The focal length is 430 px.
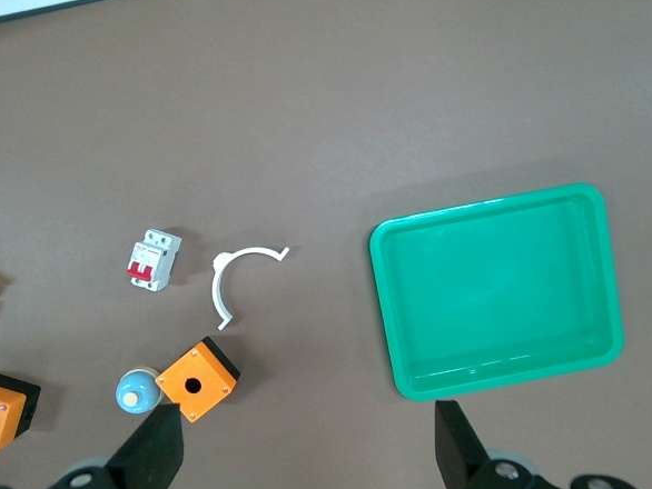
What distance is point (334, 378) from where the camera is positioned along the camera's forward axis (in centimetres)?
62.9

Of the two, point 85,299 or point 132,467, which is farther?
point 85,299

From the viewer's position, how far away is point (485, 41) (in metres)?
0.60

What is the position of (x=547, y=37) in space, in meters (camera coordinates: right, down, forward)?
(0.311, -0.291, 0.596)

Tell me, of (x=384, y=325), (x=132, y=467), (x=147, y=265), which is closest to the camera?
(x=132, y=467)

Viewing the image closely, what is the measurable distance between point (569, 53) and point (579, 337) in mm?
407

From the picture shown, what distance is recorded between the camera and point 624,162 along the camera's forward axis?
0.60 metres

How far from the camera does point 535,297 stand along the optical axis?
0.61 meters

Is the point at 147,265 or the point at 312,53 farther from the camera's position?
the point at 312,53

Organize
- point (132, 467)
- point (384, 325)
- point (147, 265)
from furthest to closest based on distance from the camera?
point (384, 325) > point (147, 265) > point (132, 467)

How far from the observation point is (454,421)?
0.421 feet

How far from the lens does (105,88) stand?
2.012ft

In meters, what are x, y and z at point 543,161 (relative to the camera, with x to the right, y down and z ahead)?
(0.310, -0.118, 0.605)

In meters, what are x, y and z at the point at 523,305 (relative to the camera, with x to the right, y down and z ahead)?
(0.288, 0.089, 0.616)

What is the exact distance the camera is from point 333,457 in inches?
25.04

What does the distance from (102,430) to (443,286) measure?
1.799 feet

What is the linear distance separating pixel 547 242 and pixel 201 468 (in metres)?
0.61

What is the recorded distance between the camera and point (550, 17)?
59.4 cm

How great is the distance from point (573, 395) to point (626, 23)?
53.8cm

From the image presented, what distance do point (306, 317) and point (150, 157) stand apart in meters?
0.32

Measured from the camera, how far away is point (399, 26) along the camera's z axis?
600 millimetres

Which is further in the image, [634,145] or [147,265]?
[634,145]

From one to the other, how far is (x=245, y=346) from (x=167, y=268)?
15.6 cm
